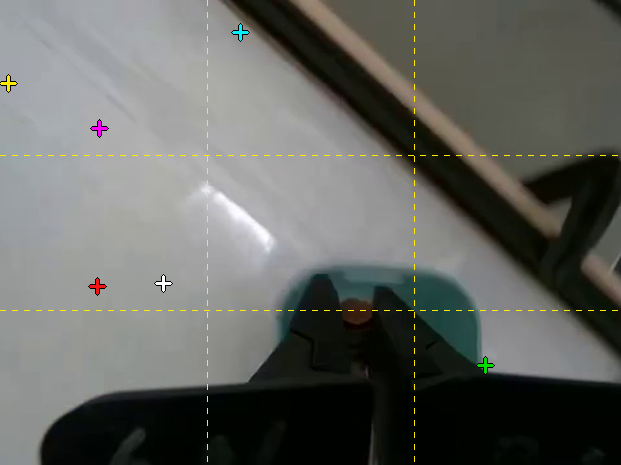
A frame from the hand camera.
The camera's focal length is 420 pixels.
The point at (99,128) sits 10.9 in from the camera.
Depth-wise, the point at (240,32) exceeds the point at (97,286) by 1.9 in.
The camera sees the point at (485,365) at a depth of 10.2 in.
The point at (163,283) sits 10.1 in from the camera.
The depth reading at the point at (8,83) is 10.7 in.
